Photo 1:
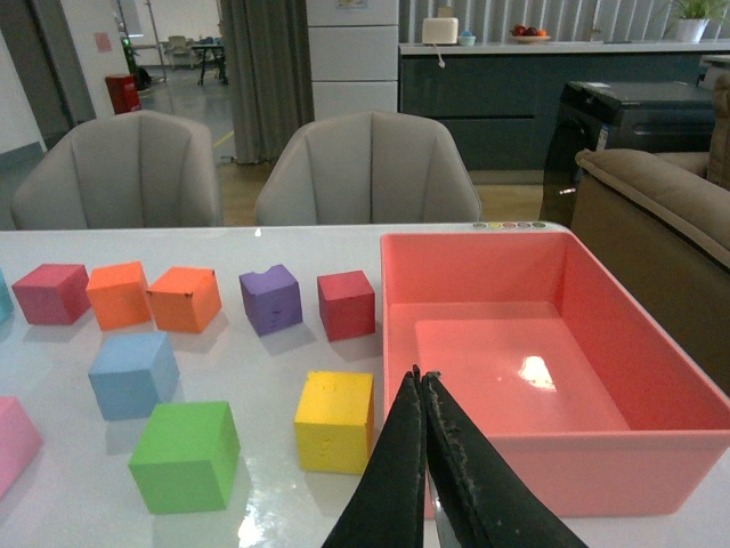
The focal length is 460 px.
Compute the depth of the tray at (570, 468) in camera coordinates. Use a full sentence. From where the picture was taken, the tray at (570, 468) is about 31.7 centimetres away.
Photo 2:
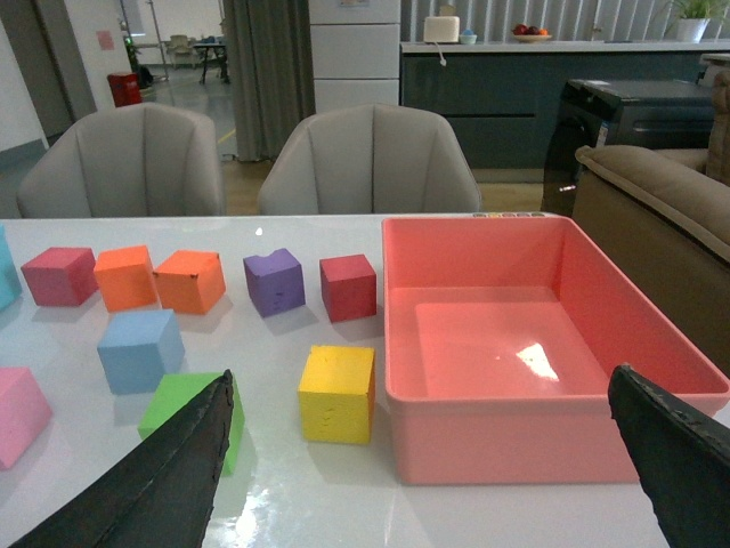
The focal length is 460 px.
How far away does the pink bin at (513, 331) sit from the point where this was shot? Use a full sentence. The image puts the pink bin at (513, 331) at a depth of 54.5 centimetres.
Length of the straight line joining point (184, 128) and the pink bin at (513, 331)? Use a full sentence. The estimated distance from the pink bin at (513, 331) to point (184, 128) is 87.0 centimetres.
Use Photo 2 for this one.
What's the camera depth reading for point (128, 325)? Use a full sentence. The scene depth at point (128, 325) is 46.0 centimetres.
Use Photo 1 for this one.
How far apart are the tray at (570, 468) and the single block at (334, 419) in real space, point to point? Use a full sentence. The tray at (570, 468) and the single block at (334, 419) sit about 17.8 centimetres from each other.
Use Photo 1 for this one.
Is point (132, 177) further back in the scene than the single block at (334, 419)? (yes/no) yes
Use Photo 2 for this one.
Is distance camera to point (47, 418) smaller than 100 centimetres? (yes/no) yes
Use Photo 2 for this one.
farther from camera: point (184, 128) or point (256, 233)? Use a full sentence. When point (184, 128) and point (256, 233) are compared by camera distance, the farther is point (184, 128).
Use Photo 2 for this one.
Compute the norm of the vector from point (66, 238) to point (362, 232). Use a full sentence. The distance from point (66, 238) to point (362, 232) is 53.7 centimetres.
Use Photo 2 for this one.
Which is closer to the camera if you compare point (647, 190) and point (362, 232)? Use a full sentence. Of point (647, 190) and point (362, 232), the camera is closer to point (362, 232).
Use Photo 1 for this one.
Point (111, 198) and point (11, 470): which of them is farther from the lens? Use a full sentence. Between point (111, 198) and point (11, 470), the more distant from the lens is point (111, 198).
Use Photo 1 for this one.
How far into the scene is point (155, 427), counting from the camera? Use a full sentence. From the lens, point (155, 427) is about 36.2 centimetres away.
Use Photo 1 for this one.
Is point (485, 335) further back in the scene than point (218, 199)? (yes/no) no
